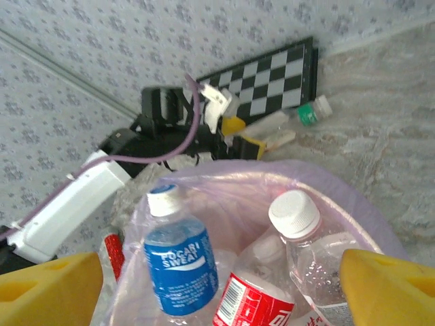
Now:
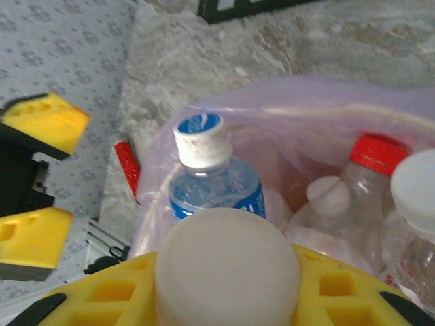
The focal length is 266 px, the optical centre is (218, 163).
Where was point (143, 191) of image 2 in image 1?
[128, 243]
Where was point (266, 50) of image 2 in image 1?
hidden
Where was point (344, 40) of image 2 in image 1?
[291, 145]
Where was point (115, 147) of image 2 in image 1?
[105, 239]
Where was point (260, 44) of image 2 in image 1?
hidden
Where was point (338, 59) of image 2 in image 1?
[289, 158]
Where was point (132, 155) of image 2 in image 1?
[121, 247]
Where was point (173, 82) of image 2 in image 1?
hidden
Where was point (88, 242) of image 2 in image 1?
out of view
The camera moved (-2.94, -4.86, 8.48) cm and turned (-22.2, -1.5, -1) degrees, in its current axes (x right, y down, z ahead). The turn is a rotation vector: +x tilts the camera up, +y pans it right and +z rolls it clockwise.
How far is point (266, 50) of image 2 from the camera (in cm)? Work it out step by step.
Match in image 1: hidden, so can't triangulate
Estimated depth ≈ 50.6 cm
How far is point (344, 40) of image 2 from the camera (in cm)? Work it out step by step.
Match in image 1: (291, 145)
Lens distortion: small
Without the rotation = (291, 145) rotated by (22.2, 1.5, 1) degrees = (308, 34)
Parallax in x = 308 − 344 = -36 px
Pixels from centre = 308 − 218 = 90 px
Depth = (focal length × move right − pixels from centre × move ahead) / parallax = (266 × (-2.94) − 90 × 8.48) / (-36) = (-782.04 − 763.2) / (-36) = -1545.24 / (-36) = 42.9 cm
